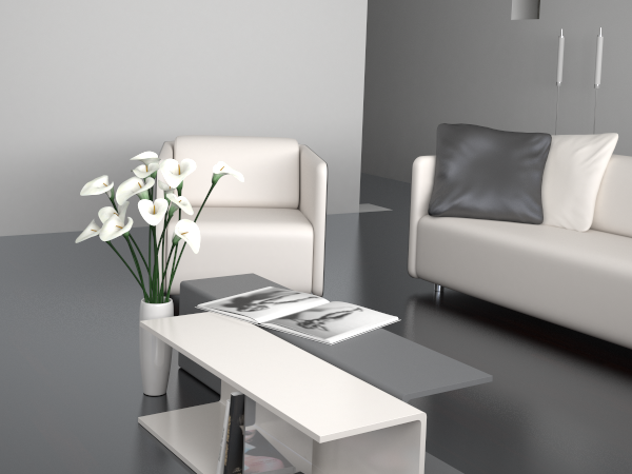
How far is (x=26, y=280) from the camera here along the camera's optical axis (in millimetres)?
4521

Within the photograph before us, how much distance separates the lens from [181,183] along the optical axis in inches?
113

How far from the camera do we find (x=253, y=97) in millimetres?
6250

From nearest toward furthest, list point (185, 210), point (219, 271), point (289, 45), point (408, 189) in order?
point (185, 210) < point (219, 271) < point (289, 45) < point (408, 189)

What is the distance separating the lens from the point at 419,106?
8419 mm

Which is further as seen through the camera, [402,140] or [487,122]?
[402,140]

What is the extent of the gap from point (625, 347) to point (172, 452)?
186 centimetres

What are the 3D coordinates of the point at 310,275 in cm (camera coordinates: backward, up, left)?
(-417, -17, 3)

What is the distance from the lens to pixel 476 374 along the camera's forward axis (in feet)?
8.07

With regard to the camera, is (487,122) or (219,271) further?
(487,122)

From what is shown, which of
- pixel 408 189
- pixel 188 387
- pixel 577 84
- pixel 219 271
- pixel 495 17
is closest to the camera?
pixel 188 387

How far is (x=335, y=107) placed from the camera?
21.7ft

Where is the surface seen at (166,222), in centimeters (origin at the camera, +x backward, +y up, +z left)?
(-290, 5, 47)

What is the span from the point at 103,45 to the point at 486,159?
2558mm

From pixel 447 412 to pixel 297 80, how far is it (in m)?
3.77

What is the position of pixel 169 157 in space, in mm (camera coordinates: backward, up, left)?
(-4251, 367, 677)

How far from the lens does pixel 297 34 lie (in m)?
6.34

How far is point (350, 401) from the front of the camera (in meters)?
2.24

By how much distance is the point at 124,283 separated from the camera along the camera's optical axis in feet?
14.9

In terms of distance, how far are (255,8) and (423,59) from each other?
2585 millimetres

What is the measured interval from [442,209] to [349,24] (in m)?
2.53

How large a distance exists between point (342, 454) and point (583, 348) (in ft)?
5.46

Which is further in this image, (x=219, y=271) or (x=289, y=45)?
(x=289, y=45)
